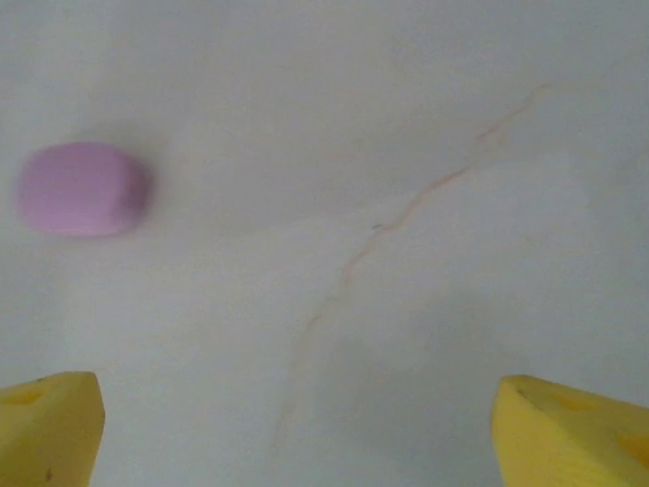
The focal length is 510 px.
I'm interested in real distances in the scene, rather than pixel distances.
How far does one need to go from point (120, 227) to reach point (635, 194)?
0.672 ft

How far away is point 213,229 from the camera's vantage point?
0.734 feet

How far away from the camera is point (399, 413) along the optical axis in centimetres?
19.6

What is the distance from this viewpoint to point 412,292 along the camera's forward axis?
0.660 feet

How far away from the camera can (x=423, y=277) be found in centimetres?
20.1

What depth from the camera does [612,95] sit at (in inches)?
7.72

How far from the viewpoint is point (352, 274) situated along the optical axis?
8.17 inches

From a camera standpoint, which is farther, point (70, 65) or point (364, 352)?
point (70, 65)

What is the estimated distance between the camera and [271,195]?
220mm

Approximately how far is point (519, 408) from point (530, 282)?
11.4 centimetres

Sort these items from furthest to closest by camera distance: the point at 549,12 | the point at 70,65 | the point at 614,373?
1. the point at 70,65
2. the point at 549,12
3. the point at 614,373

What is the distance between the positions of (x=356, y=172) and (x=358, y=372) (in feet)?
0.26

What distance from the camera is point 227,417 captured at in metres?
0.21

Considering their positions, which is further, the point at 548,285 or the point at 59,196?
the point at 59,196

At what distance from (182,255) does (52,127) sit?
105 millimetres

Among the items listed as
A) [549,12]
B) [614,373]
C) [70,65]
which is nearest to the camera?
[614,373]

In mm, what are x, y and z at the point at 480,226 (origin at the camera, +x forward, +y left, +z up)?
(200, -60, 7)

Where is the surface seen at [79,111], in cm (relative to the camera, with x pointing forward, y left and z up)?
(25.0, 12.6, 6.8)

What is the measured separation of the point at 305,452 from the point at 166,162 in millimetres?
140

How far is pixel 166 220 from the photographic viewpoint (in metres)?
0.23

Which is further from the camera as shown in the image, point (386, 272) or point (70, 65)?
point (70, 65)

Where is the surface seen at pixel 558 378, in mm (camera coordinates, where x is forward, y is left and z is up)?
(186, -82, -47)

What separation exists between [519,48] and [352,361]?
14.2 centimetres
